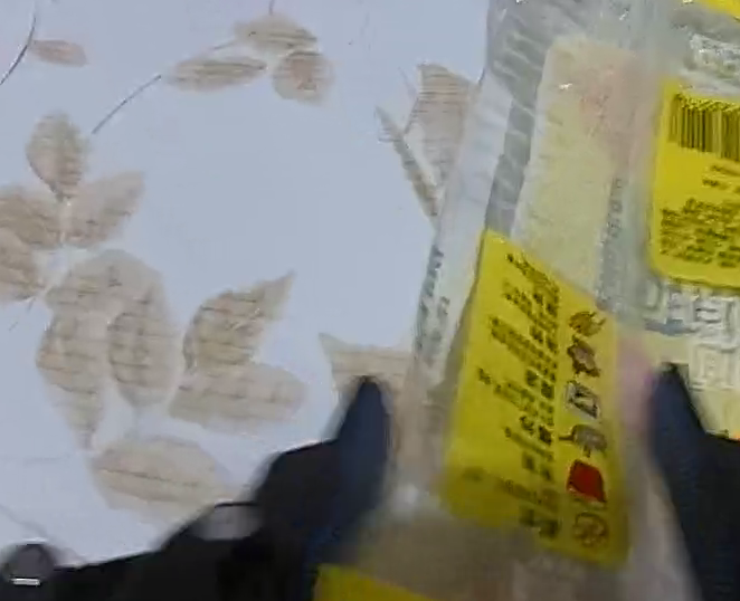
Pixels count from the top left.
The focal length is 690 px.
how far away is the surface at (373,10) from the camera in this shot
A rough figure will do. Write numbers in words.
twenty-one centimetres
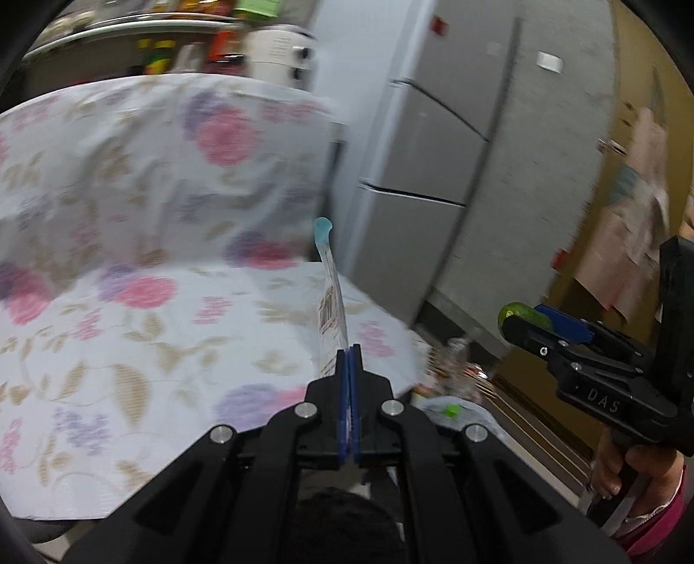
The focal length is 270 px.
how far away is the surface at (531,131) from the camera in this shot
A rough figure will do. Write numbers in words.
sixty-seven centimetres
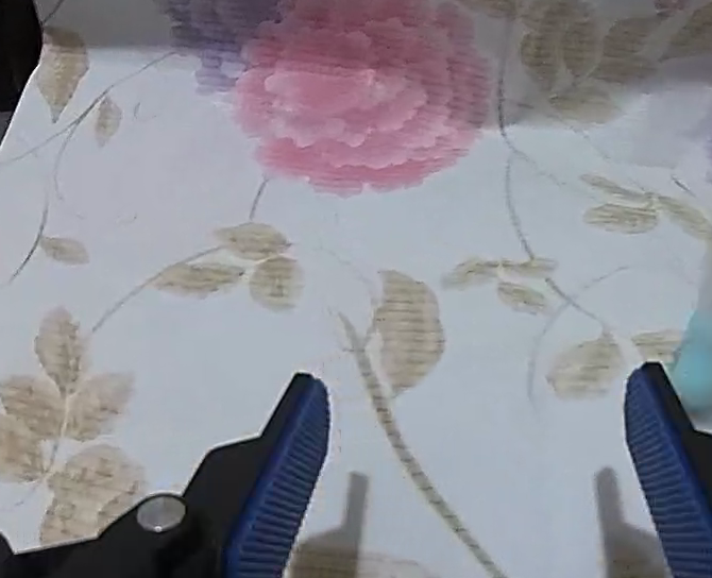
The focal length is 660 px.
how far away is the surface at (687,50) from the camera in this shot
A rough figure will do. Write numbers in words.
twenty-four centimetres
